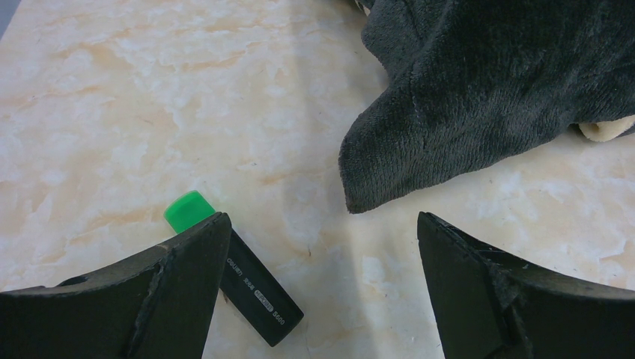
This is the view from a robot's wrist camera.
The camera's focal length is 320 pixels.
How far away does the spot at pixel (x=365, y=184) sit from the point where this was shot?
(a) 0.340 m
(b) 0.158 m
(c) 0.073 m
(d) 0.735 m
(b) 0.158 m
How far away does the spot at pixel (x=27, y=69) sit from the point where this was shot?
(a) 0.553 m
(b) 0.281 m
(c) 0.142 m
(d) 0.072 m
(b) 0.281 m
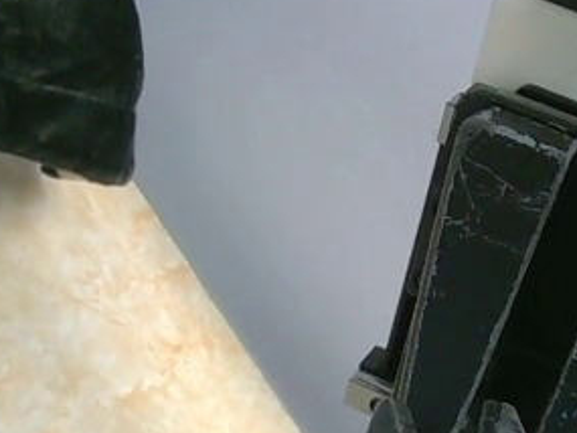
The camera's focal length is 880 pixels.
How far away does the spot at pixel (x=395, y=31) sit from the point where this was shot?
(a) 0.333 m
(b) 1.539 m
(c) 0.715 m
(c) 0.715 m
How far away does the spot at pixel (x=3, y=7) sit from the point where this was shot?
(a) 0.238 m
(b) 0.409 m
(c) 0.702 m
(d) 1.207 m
(b) 0.409 m
